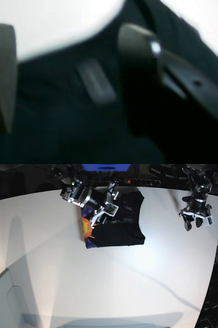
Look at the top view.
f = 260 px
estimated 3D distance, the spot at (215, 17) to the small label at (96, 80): 6.0 inches
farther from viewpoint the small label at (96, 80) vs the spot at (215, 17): the spot at (215, 17)
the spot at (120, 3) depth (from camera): 11.3 inches
